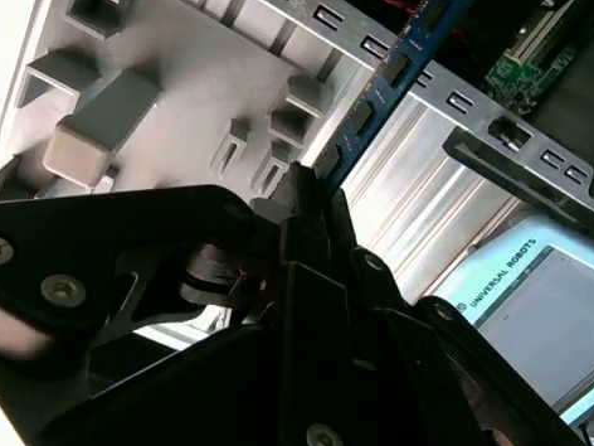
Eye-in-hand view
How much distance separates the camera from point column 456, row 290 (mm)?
438 millimetres

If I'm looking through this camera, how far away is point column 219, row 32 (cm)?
35.1 centimetres

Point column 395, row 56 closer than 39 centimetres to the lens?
yes

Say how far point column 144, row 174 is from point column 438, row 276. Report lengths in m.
0.281 metres

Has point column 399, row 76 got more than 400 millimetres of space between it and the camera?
no

